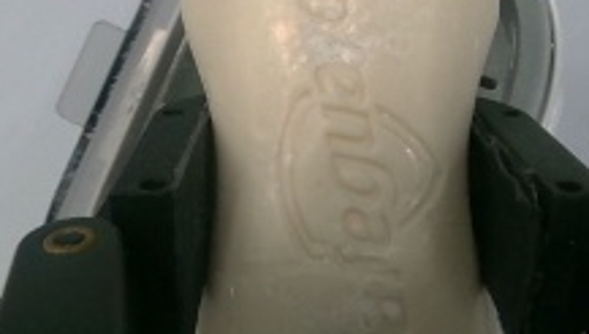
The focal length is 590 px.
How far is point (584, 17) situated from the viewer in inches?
6.69

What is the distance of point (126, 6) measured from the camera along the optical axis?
0.600 ft

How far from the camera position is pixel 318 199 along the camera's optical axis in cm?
8.2

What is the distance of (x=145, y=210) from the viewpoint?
0.241 ft

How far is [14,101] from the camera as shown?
184mm

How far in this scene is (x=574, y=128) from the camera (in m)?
0.168

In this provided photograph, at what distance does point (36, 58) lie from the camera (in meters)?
0.184

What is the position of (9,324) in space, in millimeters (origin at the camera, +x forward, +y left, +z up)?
(59, 29, -16)

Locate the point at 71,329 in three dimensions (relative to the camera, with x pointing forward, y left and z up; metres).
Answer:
(0.059, 0.022, -0.016)

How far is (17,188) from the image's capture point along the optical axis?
0.595ft

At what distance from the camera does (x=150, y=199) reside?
0.073m
